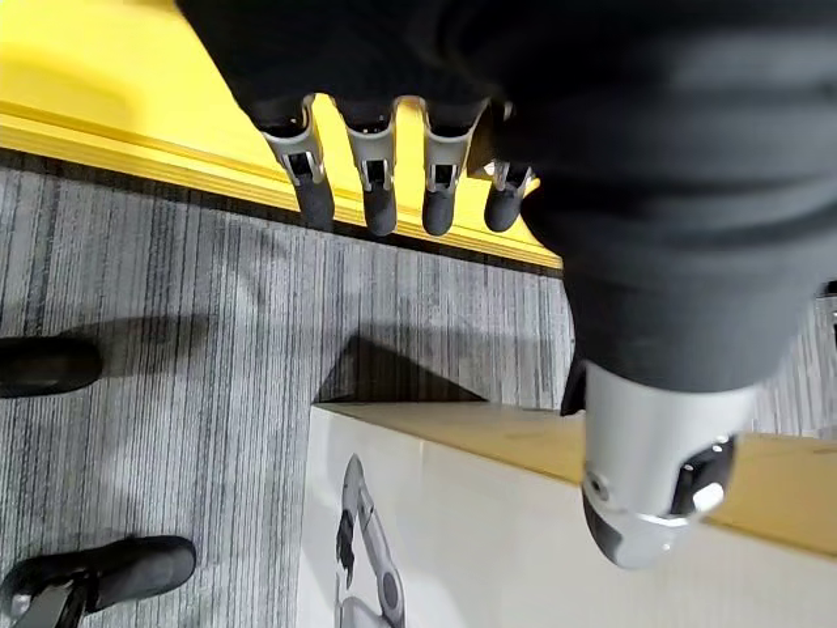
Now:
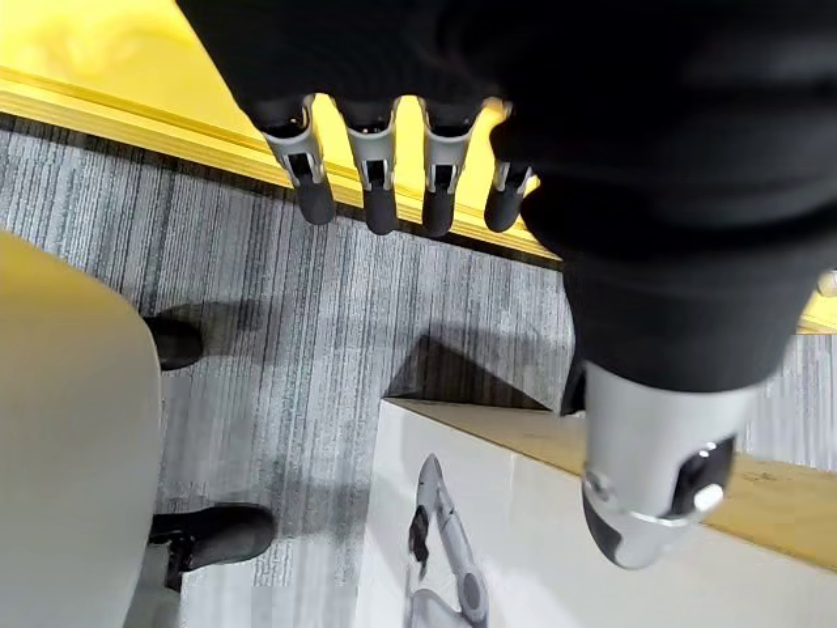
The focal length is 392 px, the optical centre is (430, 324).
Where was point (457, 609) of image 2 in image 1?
[378, 611]
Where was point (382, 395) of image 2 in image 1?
[312, 401]
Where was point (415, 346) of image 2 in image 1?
[344, 347]
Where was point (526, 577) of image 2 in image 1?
[435, 566]
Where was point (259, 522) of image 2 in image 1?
[178, 550]
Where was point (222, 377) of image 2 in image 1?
[127, 396]
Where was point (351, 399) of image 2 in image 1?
[277, 408]
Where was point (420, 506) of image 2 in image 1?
[345, 511]
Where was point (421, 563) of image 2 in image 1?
[348, 569]
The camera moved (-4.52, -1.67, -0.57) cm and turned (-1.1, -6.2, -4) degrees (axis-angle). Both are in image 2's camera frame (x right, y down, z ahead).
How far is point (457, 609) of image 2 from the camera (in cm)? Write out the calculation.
Same point in image 1: (378, 611)
Lens distortion: small
Without the rotation = (378, 611) rotated by (1.1, 6.2, 4) degrees = (402, 594)
Shift in x = 402 − 457 = -55 px
Pixels from centre = 402 − 430 = -28 px
Depth = (focal length × move right − pixels from centre × move ahead) ÷ shift = (392 × (-4.52) − (-28) × (-0.57)) ÷ (-55) = (-1771.84 − 15.96) ÷ (-55) = -1787.8 ÷ (-55) = 32.5 cm
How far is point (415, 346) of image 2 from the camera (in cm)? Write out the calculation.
Same point in image 1: (344, 347)
Lens distortion: small
Without the rotation = (344, 347) rotated by (1.1, 6.2, 4) degrees = (387, 335)
Shift in x = 387 − 415 = -28 px
Pixels from centre = 387 − 430 = -43 px
Depth = (focal length × move right − pixels from centre × move ahead) ÷ shift = (392 × (-4.52) − (-43) × (-0.57)) ÷ (-28) = (-1771.84 − 24.51) ÷ (-28) = -1796.35 ÷ (-28) = 64.2 cm
